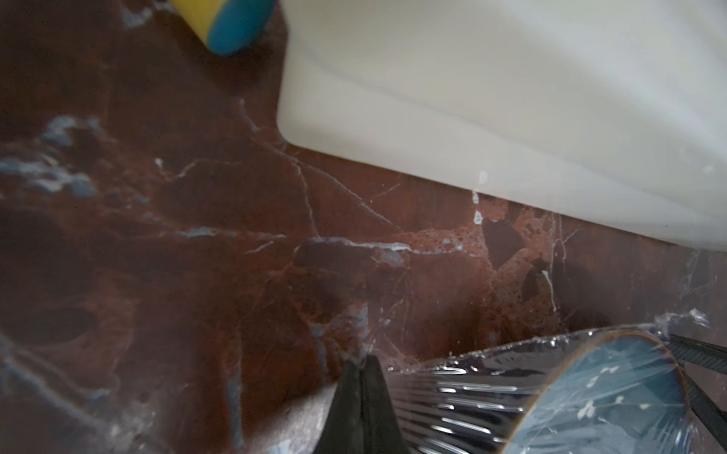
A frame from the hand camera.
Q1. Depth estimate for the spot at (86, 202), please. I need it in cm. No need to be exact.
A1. 7 cm

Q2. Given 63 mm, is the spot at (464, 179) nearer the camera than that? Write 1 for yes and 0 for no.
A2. 0

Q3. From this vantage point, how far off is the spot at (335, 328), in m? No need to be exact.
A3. 0.10 m

